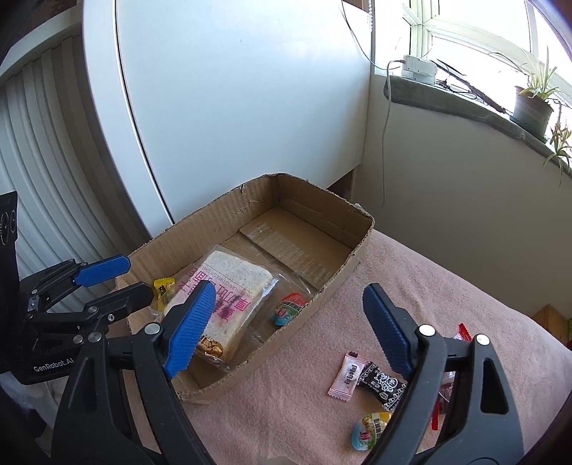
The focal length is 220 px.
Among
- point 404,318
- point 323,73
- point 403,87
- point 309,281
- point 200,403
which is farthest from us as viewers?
point 403,87

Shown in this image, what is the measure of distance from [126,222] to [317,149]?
0.441m

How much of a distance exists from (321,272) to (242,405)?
0.169 meters

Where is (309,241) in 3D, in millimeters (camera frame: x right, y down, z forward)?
(29, 21, 285)

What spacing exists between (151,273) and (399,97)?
2.240 feet

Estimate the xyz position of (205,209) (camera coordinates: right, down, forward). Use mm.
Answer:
(-101, -20, 258)

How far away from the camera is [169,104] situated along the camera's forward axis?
0.210 meters

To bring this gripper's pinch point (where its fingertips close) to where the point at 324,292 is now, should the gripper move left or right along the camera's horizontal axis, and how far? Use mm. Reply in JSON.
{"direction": "right", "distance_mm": 31}

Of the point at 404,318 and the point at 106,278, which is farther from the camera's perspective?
the point at 106,278

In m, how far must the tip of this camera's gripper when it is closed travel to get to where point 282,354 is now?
0.103

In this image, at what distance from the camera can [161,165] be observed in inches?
9.58

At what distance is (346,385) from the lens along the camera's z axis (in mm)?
155

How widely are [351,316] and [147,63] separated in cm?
36.0

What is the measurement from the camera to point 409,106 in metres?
0.476

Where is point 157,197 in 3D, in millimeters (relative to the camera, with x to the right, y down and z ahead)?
(-170, -37, 251)

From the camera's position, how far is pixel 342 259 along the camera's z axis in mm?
261

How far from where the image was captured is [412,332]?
0.069 m

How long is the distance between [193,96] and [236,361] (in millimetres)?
305

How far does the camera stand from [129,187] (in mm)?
212

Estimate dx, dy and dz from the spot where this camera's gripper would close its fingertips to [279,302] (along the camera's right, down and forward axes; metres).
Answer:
(-0.010, 0.044, 0.092)

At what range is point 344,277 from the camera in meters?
0.224

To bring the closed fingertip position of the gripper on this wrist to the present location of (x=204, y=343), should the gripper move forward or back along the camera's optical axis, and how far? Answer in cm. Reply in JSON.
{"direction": "forward", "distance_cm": 2.3}

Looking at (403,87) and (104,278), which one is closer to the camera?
(104,278)

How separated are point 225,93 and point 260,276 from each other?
24.6cm

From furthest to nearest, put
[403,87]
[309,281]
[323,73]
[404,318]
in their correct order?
[403,87]
[323,73]
[309,281]
[404,318]

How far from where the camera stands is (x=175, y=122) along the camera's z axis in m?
0.229

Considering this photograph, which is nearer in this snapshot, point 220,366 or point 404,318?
point 404,318
